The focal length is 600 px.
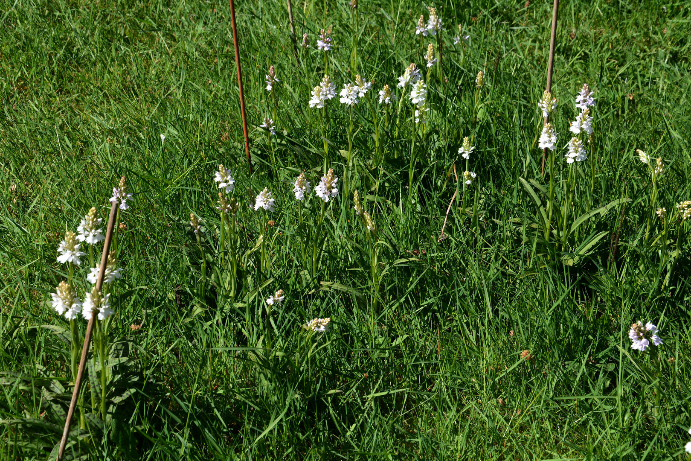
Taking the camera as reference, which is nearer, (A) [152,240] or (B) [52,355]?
(B) [52,355]

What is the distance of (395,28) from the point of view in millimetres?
3803

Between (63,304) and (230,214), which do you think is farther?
(230,214)

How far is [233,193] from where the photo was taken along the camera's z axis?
285 centimetres

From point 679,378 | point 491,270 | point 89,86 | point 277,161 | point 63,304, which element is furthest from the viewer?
point 89,86

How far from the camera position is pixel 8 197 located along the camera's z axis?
293 cm

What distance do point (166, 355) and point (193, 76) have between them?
2170 mm

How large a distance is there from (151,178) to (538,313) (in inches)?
74.6

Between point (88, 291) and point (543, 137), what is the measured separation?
187cm

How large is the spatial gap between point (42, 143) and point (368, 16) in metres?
2.11

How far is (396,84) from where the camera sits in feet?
11.4

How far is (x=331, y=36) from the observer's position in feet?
13.1

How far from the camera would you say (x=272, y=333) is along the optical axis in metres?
2.29

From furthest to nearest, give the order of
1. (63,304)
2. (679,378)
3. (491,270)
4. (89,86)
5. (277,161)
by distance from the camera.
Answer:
(89,86)
(277,161)
(491,270)
(679,378)
(63,304)

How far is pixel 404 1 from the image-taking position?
4117 mm

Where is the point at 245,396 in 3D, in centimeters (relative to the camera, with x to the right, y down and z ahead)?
(-34, 56, 205)

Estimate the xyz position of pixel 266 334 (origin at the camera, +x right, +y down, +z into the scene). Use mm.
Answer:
(-267, 349, 2039)

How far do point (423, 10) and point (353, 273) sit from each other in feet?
7.73

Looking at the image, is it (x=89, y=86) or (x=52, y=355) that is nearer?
(x=52, y=355)

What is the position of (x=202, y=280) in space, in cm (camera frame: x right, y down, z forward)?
(-55, 19, 233)

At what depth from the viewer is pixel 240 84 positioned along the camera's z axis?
2828 mm

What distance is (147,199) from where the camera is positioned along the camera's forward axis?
113 inches

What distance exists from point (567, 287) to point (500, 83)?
1.50 m
